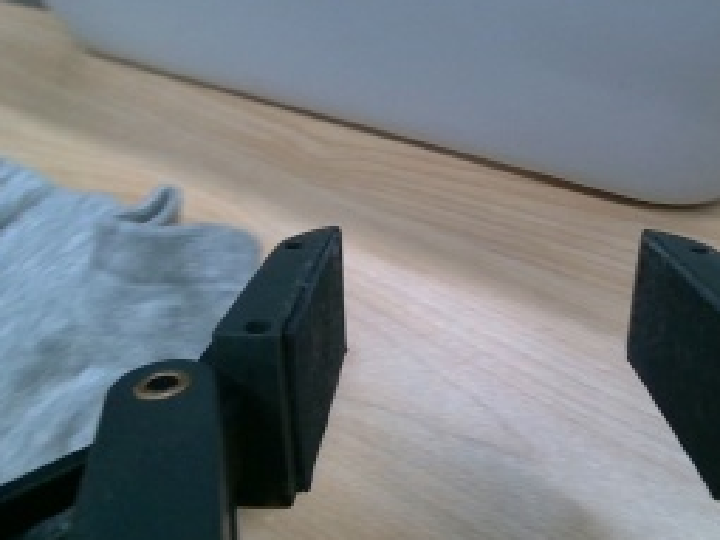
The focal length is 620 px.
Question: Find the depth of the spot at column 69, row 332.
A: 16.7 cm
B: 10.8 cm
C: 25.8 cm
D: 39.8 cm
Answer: A

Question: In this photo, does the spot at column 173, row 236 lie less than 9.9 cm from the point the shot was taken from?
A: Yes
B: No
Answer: B

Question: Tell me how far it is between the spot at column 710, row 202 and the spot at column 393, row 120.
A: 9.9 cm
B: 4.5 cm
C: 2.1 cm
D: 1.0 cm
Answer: A

